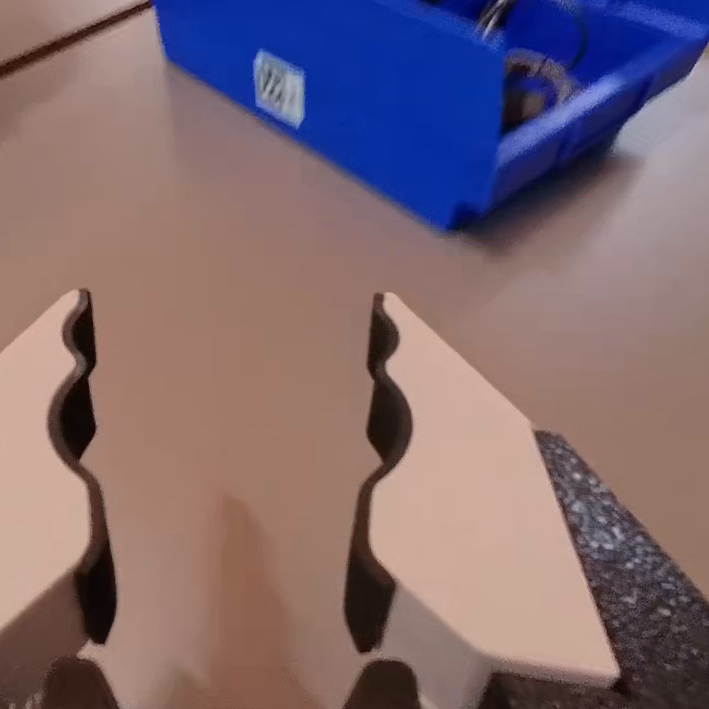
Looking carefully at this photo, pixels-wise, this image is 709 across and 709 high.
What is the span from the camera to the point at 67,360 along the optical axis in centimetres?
9.8

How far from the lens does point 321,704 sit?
0.608ft

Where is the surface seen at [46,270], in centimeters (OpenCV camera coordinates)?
(-16.0, -4.3, 28.2)

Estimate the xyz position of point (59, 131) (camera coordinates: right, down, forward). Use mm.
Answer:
(-194, -146, 359)

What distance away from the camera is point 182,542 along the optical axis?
0.208 metres

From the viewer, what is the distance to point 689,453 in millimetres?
268

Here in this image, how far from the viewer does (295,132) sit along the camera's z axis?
0.372m

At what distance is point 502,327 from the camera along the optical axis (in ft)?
0.977

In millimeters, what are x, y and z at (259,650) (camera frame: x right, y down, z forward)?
(-33, 97, 191)

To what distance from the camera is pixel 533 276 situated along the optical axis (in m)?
0.324

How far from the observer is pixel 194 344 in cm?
26.6

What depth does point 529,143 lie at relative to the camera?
0.302 m
